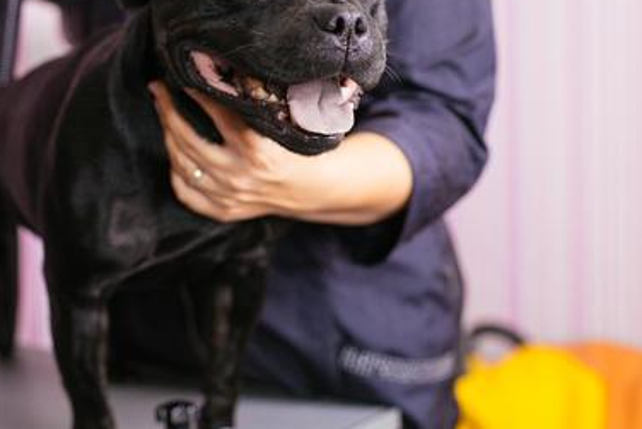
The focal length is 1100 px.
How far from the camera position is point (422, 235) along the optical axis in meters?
1.12

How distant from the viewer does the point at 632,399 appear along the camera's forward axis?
2303 millimetres

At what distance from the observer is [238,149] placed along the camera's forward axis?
0.80 meters

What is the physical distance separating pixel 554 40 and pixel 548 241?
519mm

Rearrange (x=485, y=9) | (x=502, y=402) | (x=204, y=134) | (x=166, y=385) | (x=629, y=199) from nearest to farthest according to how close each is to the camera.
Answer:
(x=204, y=134)
(x=485, y=9)
(x=166, y=385)
(x=502, y=402)
(x=629, y=199)

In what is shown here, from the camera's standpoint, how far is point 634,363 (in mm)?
2418

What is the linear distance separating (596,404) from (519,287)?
2.36 feet

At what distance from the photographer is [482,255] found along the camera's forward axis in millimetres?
3009

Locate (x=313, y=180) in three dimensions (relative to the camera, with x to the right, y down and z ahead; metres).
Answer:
(-0.01, -0.03, 0.85)

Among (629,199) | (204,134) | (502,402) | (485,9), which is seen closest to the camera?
(204,134)

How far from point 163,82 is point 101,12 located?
1.12 ft

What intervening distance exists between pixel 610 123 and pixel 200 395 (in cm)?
191

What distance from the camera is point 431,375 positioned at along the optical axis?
113 centimetres

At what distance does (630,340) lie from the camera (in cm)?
284

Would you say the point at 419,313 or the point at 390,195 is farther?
the point at 419,313

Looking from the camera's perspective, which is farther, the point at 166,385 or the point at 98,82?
the point at 166,385

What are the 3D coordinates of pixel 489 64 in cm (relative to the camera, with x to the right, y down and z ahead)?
(15, -14, 101)

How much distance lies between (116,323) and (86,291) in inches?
13.0

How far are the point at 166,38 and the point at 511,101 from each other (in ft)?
7.43

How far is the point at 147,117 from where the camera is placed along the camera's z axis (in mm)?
828

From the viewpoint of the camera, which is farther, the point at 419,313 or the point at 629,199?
the point at 629,199

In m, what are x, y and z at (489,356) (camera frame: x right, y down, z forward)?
(0.44, 0.38, 3.00)

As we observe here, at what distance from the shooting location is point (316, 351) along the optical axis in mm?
1098
